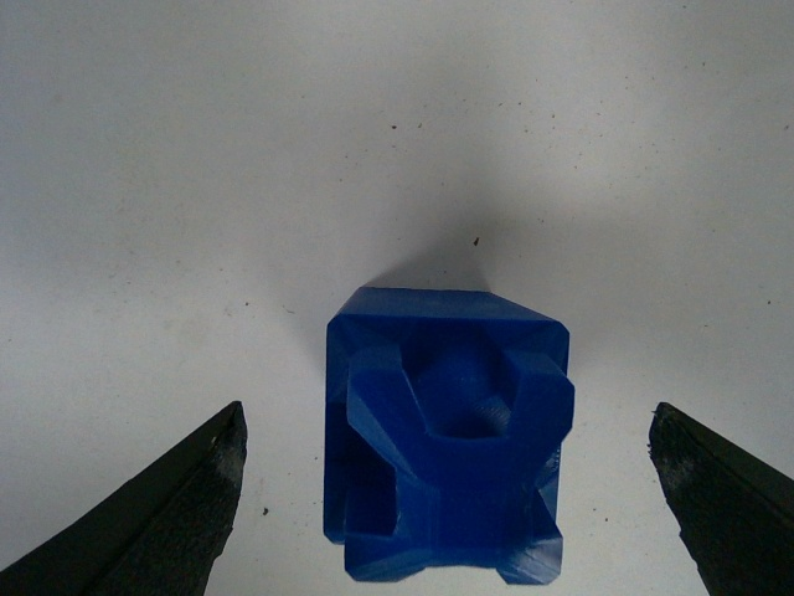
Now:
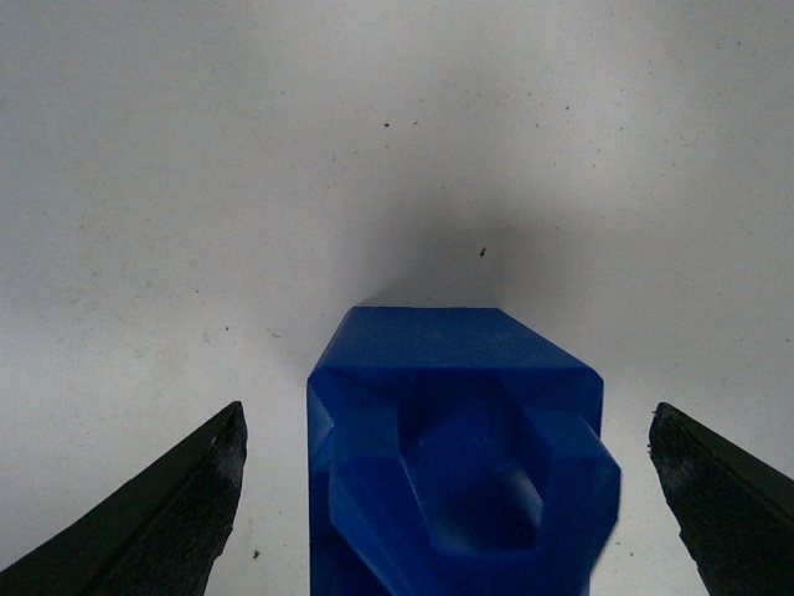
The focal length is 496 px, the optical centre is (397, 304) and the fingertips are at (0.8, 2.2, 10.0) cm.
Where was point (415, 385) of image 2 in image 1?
[415, 331]
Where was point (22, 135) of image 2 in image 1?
[73, 128]
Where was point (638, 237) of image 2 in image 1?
[614, 232]
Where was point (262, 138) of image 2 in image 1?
[284, 136]
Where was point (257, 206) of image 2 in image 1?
[277, 196]
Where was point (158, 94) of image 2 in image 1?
[193, 95]
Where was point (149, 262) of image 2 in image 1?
[180, 243]
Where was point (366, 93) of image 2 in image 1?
[377, 99]
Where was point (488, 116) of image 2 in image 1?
[483, 121]
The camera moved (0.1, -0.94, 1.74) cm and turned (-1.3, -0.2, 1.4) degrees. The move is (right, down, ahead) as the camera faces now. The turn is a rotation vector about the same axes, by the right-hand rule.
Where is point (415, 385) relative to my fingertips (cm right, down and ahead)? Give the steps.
Same point in image 1: (415, 331)
Lens distortion: small
Without the rotation = (415, 331) rotated by (1.3, 0.2, -1.4) degrees = (417, 319)
Parallax in y = 319 - 385 = -66 px
Pixels from centre = 319 - 304 = 15 px
Depth = (focal length · move down - pixels from centre · move ahead) / parallax = (496 · (-0.94) - 15 · 1.74) / (-66) = (-466.24 - 26.1) / (-66) = -492.34 / (-66) = 7.5 cm
Right of the camera = (x - centre x) · depth / focal length = (415 - 397) · 7.5 / 496 = 0.3 cm
Down from the camera = (y - centre y) · depth / focal length = (385 - 304) · 7.5 / 496 = 1.2 cm
Offset = (right, down, depth) - fingertips = (0.3, 1.2, 7.5) - (0.8, 2.2, 10.0) = (-0.5, -1.0, -2.5) cm
If I closed now, would that point be between the fingertips? no
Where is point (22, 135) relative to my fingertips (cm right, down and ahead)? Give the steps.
Same point in image 1: (73, 128)
Lens distortion: small
Without the rotation = (73, 128) rotated by (1.3, 0.2, -1.4) degrees = (68, 124)
Parallax in x = 68 - 22 = 46 px
Pixels from centre = 68 - 397 = -329 px
Depth = (focal length · move right - pixels from centre · move ahead) / parallax = (496 · 0.1 - (-329) · 1.74) / 46 = (49.6 - (-572.46)) / 46 = 622.06 / 46 = 13.5 cm
Right of the camera = (x - centre x) · depth / focal length = (22 - 397) · 13.5 / 496 = -10.2 cm
Down from the camera = (y - centre y) · depth / focal length = (135 - 304) · 13.5 / 496 = -4.6 cm
Offset = (right, down, depth) - fingertips = (-10.2, -4.6, 13.5) - (0.8, 2.2, 10.0) = (-11.0, -6.8, 3.5) cm
If I closed now, would that point be between the fingertips? no
